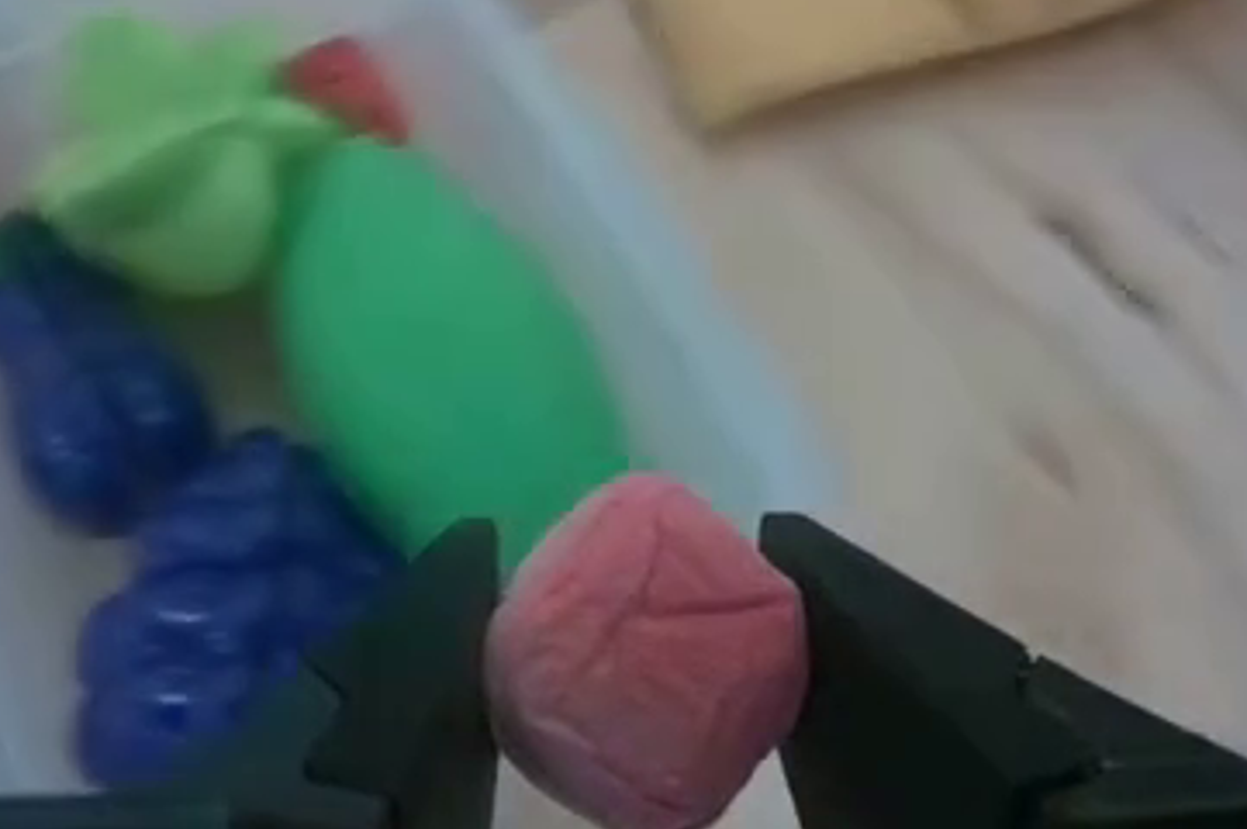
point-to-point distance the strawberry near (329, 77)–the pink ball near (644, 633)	15.6cm.
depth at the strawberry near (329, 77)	21.3cm.
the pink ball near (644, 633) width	2.4cm.
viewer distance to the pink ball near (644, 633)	8.5cm.
